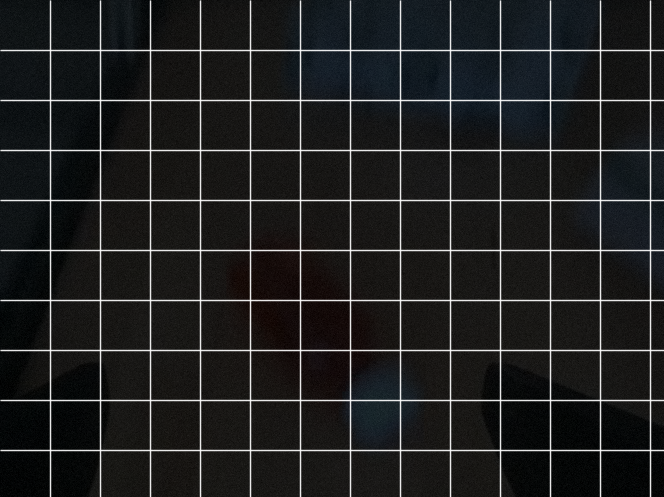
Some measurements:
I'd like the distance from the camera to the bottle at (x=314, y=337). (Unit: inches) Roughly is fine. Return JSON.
{"result_in": 10}
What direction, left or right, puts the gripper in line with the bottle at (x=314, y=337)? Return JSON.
{"result": "right"}
